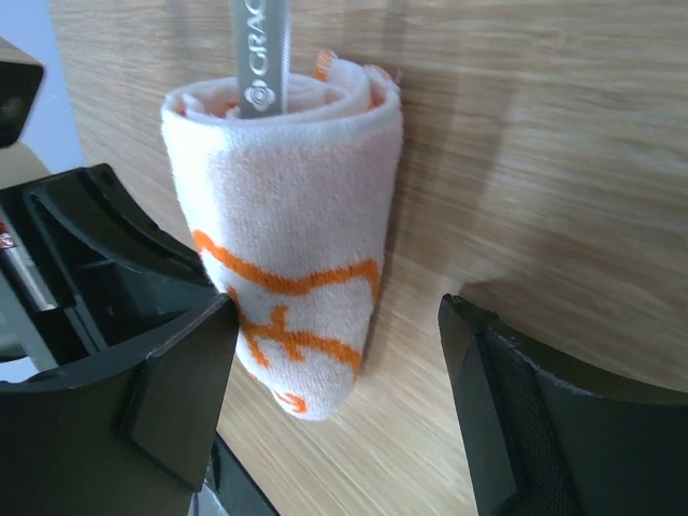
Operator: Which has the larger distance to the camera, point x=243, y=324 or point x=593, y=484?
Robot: Point x=243, y=324
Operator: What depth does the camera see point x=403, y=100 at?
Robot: Around 14.4cm
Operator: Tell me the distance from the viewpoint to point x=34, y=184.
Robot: Around 16.6cm
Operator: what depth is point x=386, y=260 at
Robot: Around 17.1cm
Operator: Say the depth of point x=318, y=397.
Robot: Around 17.1cm
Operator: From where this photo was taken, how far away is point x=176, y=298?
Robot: Around 19.4cm
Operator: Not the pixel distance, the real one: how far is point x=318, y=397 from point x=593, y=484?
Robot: Around 12.1cm
